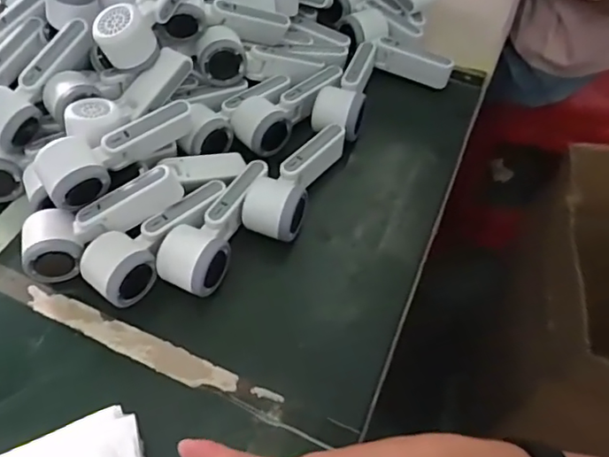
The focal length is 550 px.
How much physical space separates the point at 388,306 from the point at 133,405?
0.818ft

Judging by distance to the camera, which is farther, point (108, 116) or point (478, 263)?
point (478, 263)

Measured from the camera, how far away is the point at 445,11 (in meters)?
0.831

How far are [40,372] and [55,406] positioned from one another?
1.40 inches

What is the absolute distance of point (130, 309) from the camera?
1.698ft

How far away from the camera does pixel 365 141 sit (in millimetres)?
678

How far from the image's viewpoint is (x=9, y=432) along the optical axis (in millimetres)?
448

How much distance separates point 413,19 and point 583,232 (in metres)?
0.764

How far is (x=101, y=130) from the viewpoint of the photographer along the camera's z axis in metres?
0.543

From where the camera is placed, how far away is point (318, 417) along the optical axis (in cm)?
47.6

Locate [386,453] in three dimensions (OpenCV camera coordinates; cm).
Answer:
(4.3, 12.3, 30.9)

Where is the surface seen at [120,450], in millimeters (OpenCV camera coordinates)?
(-138, 165, 401)

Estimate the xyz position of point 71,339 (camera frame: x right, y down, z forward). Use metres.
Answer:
(-0.221, 0.105, 0.500)

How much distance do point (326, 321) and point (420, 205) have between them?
17.5 cm

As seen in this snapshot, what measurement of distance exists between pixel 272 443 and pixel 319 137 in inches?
12.87

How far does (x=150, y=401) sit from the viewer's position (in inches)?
18.54

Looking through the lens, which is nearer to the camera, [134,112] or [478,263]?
[134,112]

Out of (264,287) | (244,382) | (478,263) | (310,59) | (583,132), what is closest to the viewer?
(244,382)

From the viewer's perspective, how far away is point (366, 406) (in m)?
0.481

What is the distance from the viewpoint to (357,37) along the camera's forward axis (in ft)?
2.416

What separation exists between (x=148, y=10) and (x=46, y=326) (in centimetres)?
34.9

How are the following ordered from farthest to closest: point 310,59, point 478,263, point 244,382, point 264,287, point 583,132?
point 478,263 > point 583,132 > point 310,59 > point 264,287 > point 244,382

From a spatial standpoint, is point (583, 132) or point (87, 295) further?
point (583, 132)
